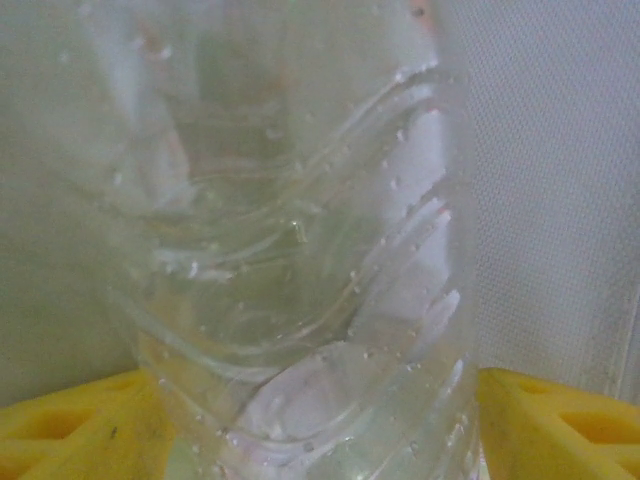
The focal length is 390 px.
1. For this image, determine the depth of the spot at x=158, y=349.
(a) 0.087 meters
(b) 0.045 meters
a
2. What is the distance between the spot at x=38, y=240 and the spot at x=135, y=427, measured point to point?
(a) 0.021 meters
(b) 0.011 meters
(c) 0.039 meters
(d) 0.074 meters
c
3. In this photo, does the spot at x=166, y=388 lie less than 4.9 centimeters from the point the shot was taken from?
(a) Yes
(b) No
b
